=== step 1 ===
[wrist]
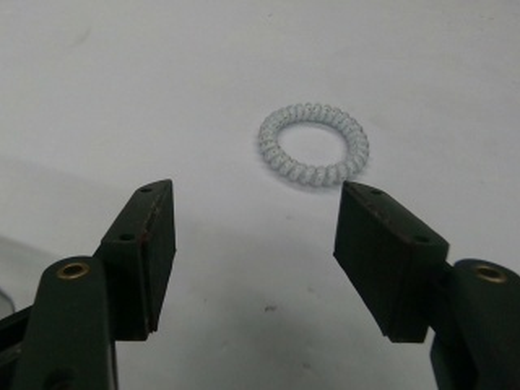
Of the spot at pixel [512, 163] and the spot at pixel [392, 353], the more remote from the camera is the spot at pixel [512, 163].
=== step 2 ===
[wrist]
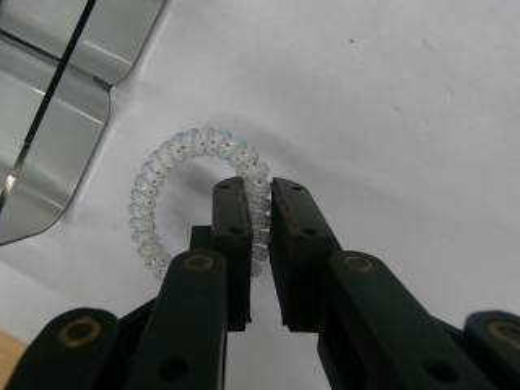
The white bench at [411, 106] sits 0.141m from the camera.
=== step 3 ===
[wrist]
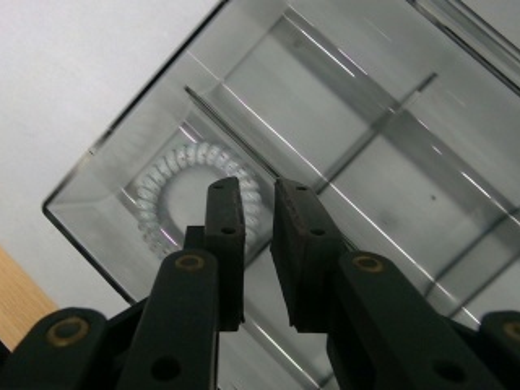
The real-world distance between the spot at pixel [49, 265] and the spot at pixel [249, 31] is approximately 0.136m.
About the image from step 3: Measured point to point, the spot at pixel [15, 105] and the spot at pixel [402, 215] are 0.175m apart.
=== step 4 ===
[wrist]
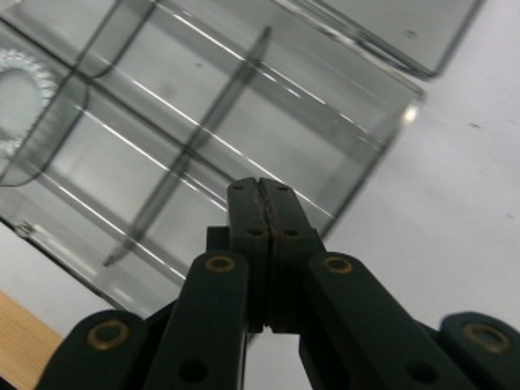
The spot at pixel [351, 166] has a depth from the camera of 0.167m.
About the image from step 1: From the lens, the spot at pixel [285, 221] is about 0.149m away.
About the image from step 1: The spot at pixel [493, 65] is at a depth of 0.236m.
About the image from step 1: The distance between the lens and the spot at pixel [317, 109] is 0.186m.
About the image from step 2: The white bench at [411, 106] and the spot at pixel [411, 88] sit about 0.007m from each other.
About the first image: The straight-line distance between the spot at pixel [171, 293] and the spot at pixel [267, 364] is 0.041m.
